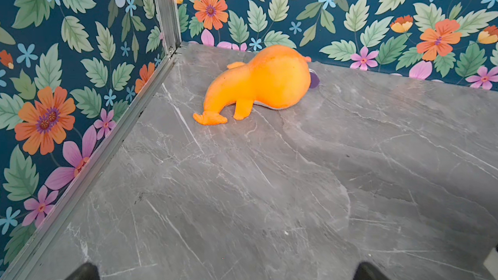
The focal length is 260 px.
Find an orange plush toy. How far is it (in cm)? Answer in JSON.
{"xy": [270, 81], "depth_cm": 45.4}
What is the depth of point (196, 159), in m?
0.432
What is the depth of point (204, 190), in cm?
39.4
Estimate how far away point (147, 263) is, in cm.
32.9
